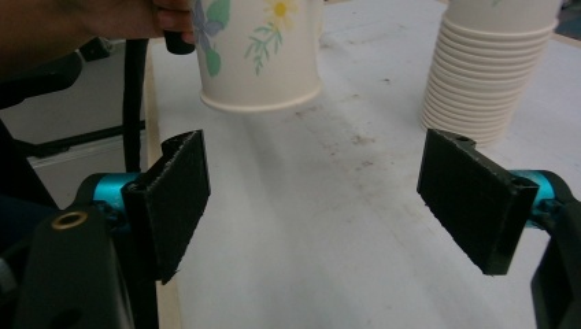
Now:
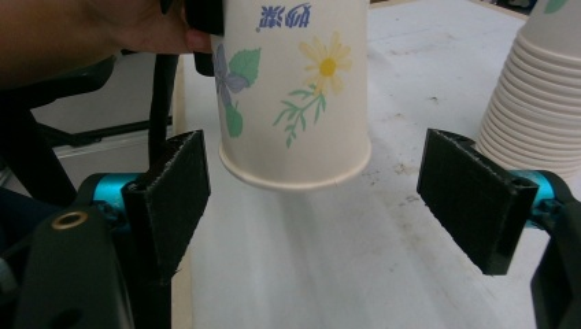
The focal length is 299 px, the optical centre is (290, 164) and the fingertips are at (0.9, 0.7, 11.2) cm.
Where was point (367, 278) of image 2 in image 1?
[329, 230]
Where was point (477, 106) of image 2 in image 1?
[422, 84]
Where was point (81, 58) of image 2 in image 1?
[54, 48]
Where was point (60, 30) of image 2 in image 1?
[32, 22]
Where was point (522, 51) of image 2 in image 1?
[448, 31]
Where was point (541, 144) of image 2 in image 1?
[469, 108]
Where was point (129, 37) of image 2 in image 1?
[101, 24]
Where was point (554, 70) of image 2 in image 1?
[475, 44]
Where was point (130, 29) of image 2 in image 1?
[103, 16]
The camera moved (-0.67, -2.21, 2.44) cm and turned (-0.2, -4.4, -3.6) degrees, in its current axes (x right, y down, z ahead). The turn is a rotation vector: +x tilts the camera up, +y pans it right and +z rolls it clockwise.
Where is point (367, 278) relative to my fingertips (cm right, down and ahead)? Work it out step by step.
Match in image 1: (329, 230)
Lens distortion: small
Without the rotation = (329, 230) rotated by (0.2, 4.4, 3.6) degrees = (348, 233)
Disparity in y = 233 - 278 = -45 px
Pixels from centre = 233 - 164 = 69 px
Depth = (focal length * move down - pixels from centre * move ahead) / disparity = (299 * (-2.21) - 69 * 2.44) / (-45) = (-660.79 - 168.36) / (-45) = -829.15 / (-45) = 18.4 cm
Right of the camera = (x - centre x) * depth / focal length = (367 - 290) * 18.4 / 299 = 4.7 cm
Down from the camera = (y - centre y) * depth / focal length = (278 - 164) * 18.4 / 299 = 7.0 cm
Offset = (right, down, depth) - fingertips = (4.7, 7.0, 18.4) - (0.9, 0.7, 11.2) = (3.8, 6.3, 7.2) cm
If I closed now, would that point be between the fingertips? no
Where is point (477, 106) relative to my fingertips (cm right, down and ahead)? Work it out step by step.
Match in image 1: (422, 84)
Lens distortion: small
Without the rotation = (422, 84) rotated by (0.2, 4.4, 3.6) degrees = (456, 89)
Disparity in x = 456 - 477 = -21 px
Pixels from centre = 456 - 290 = 166 px
Depth = (focal length * move right - pixels from centre * move ahead) / disparity = (299 * (-0.67) - 166 * 2.44) / (-21) = (-200.33 - 405.04) / (-21) = -605.37 / (-21) = 28.8 cm
Right of the camera ~ 18.2 cm
Down from the camera ~ -5.6 cm
Offset = (right, down, depth) - fingertips = (18.2, -5.6, 28.8) - (0.9, 0.7, 11.2) = (17.3, -6.3, 17.6) cm
If I closed now, would that point be between the fingertips? no
